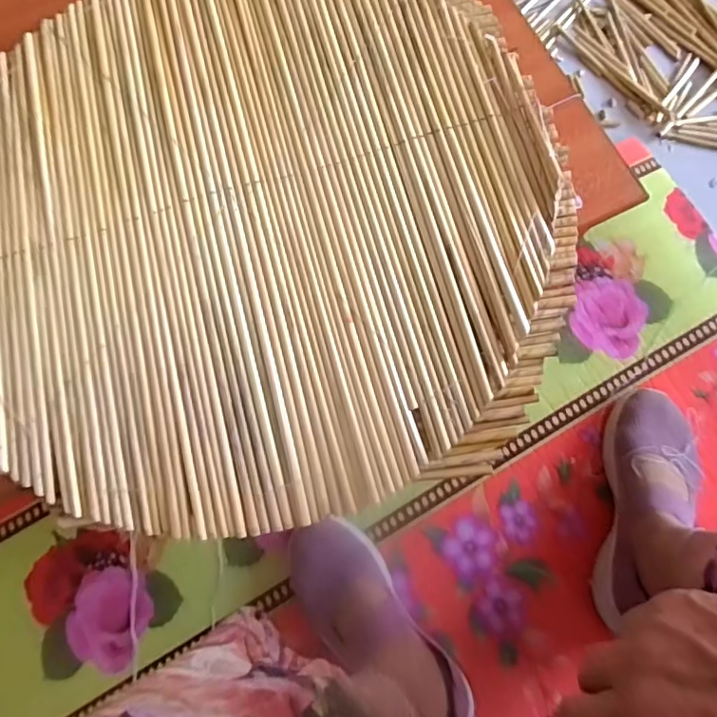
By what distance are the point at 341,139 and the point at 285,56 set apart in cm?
11.0

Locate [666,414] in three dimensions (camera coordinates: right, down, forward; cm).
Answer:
(36.2, 5.7, 65.4)

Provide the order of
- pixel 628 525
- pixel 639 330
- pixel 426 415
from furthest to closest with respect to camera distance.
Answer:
pixel 639 330 > pixel 628 525 > pixel 426 415

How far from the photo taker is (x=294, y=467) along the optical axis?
0.48 metres

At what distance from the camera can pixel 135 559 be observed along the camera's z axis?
709 millimetres

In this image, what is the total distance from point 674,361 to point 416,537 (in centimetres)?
39.2

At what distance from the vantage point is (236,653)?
1.484 feet

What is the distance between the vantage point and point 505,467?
69.5cm

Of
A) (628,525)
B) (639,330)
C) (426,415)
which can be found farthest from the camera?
(639,330)

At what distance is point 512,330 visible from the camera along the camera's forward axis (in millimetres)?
462

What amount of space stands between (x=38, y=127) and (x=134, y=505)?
0.37 metres

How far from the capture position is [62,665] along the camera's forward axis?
2.291 feet

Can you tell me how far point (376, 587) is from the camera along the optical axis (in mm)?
629

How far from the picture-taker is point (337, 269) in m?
0.48

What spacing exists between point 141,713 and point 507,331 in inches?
13.47

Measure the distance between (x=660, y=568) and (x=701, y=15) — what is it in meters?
0.80

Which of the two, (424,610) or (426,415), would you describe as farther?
(424,610)

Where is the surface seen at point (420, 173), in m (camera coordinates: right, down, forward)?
(0.057, -0.175, 0.477)

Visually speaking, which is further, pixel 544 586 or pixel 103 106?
pixel 544 586

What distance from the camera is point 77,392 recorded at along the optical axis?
48.5cm

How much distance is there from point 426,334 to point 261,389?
0.489 feet

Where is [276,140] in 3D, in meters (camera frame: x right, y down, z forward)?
(-0.079, -0.214, 0.494)

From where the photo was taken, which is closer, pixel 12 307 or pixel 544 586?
pixel 12 307
